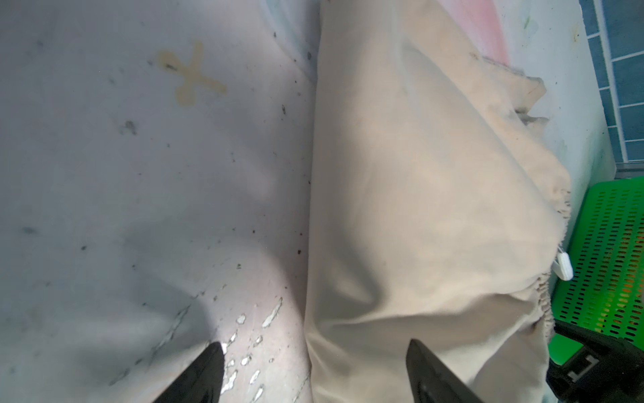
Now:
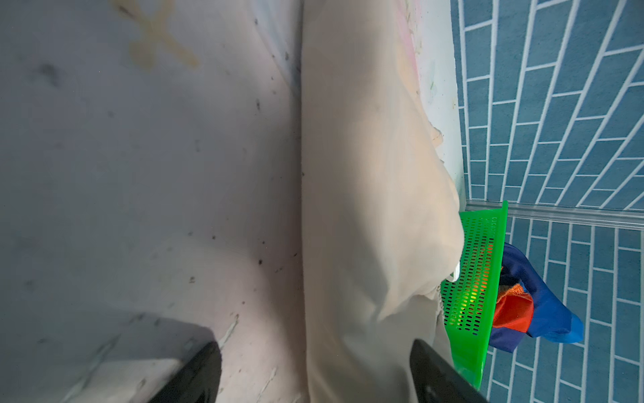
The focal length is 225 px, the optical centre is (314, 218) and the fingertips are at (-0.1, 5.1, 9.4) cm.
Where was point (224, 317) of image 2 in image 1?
[269, 299]
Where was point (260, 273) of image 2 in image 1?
[300, 261]
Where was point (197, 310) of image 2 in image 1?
[245, 292]
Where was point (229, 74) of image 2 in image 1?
[254, 90]
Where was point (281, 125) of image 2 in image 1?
[309, 123]
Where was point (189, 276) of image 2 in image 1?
[236, 264]
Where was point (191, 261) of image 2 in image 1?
[235, 252]
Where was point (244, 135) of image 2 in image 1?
[272, 141]
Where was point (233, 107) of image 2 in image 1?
[260, 119]
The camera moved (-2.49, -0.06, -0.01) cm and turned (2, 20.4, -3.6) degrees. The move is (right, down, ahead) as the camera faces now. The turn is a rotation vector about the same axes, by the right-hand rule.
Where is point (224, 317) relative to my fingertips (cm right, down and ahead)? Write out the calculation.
In image 1: (269, 299)
Lens distortion: small
With the camera's turn undone = (269, 299) rotated by (-2, -20.4, 3.6) degrees = (167, 315)
Parallax in x = 167 − 224 = -57 px
Pixels from centre = 167 − 314 = -147 px
Depth = (focal length × move right − pixels from centre × move ahead) ÷ parallax = (225 × (-2.49) − (-147) × (-0.01)) ÷ (-57) = (-560.25 − 1.47) ÷ (-57) = -561.72 ÷ (-57) = 9.9 cm
Right of the camera ≈ -3.9 cm
Down from the camera ≈ 4.0 cm
From the fingertips = (right, down, depth) − fingertips = (-3.9, 4.0, 9.9) − (-0.1, 5.1, 9.4) = (-3.8, -1.1, 0.5) cm
Between the fingers? maybe
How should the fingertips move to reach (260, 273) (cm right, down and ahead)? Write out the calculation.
In image 1: (300, 261)
Lens distortion: small
With the camera's turn undone = (300, 261) rotated by (-2, -20.4, 3.6) degrees = (210, 270)
Parallax in x = 210 − 260 = -50 px
Pixels from centre = 210 − 314 = -104 px
Depth = (focal length × move right − pixels from centre × move ahead) ÷ parallax = (225 × (-2.49) − (-104) × (-0.01)) ÷ (-50) = (-560.25 − 1.04) ÷ (-50) = -561.29 ÷ (-50) = 11.2 cm
Right of the camera ≈ -2.7 cm
Down from the camera ≈ 2.5 cm
From the fingertips = (right, down, depth) − fingertips = (-2.7, 2.5, 11.2) − (-0.1, 5.1, 9.4) = (-2.6, -2.6, 1.8) cm
Between the fingers? no
